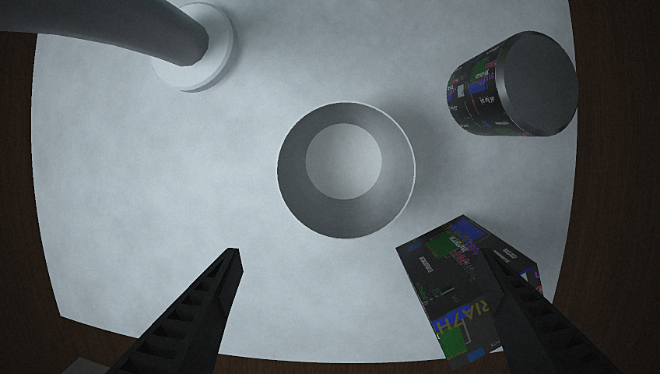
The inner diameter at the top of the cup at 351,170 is 89 millimetres.
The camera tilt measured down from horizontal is 81°.
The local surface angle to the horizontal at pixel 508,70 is 0°.
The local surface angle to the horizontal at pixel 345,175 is 0°.
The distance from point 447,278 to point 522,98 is 132 millimetres.
